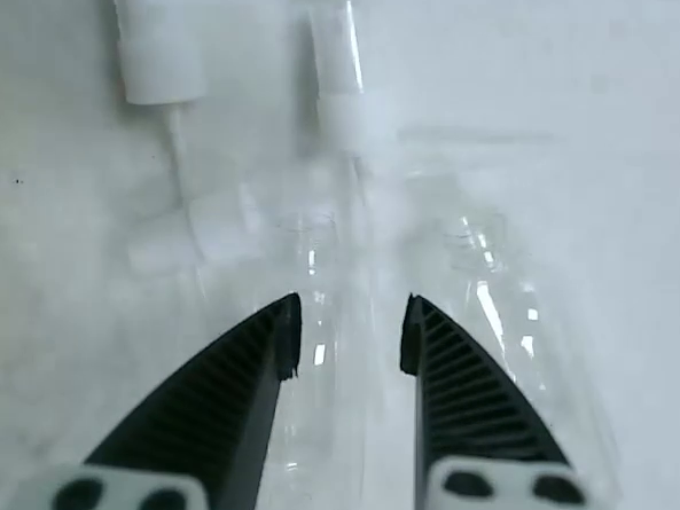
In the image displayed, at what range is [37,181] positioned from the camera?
17.3 centimetres

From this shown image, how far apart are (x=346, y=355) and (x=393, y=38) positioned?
11.5 cm

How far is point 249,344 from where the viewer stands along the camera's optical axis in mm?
120

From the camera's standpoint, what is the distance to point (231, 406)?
0.10 metres

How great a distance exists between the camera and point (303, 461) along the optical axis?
20.9 cm

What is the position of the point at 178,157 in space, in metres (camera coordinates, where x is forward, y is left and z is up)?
(0.175, 0.055, 0.033)

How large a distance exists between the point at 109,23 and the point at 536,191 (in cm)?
15.5

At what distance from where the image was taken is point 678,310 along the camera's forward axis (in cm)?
20.7

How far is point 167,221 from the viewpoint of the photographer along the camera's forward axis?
180mm

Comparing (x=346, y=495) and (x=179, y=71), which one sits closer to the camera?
(x=179, y=71)

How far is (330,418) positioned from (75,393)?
0.10 metres

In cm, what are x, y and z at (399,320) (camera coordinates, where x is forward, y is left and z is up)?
(19.8, -2.3, -2.5)

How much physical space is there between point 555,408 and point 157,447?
183 millimetres

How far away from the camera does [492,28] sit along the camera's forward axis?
0.18 m

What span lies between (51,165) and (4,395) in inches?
3.43

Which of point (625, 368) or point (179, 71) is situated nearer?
point (179, 71)

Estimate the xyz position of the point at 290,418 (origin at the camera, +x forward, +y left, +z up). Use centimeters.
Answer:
(20.4, 1.9, -6.5)

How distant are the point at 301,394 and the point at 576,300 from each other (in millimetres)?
113

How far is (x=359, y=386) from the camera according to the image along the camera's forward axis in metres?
0.20

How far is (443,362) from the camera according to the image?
11.2 cm
